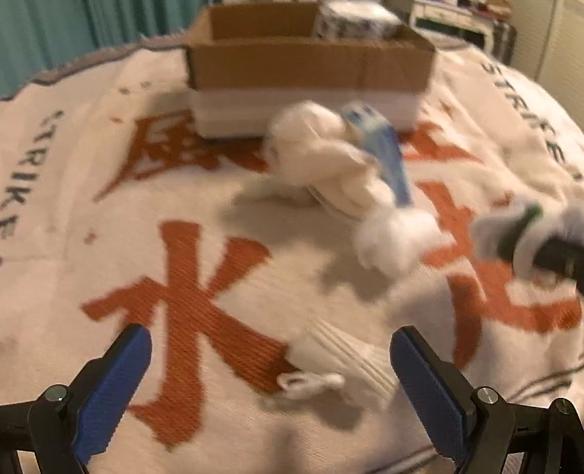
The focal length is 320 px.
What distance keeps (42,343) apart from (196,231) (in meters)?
0.147

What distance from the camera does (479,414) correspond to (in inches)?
2.52

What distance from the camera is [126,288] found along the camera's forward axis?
0.198 metres

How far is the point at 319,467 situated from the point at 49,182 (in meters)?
0.363

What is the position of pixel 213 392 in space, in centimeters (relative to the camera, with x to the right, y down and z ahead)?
(-4.2, 8.7, 15.6)

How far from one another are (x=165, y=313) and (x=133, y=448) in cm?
9.0

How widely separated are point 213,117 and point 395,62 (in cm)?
16.0

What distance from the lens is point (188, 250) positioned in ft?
0.715

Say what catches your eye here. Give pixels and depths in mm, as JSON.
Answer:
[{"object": "white rolled sock", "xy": [343, 368], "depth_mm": 139}]

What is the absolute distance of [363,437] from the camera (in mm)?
139

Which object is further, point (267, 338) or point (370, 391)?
point (267, 338)

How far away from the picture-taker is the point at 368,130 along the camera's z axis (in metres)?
0.182

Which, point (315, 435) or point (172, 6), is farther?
point (172, 6)

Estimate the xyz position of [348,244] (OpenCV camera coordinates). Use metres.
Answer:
(0.038, 0.005, 0.213)

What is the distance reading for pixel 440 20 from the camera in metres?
1.512

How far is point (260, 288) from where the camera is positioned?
7.80 inches

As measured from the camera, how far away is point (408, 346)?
9.9 cm

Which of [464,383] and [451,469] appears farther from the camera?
[451,469]
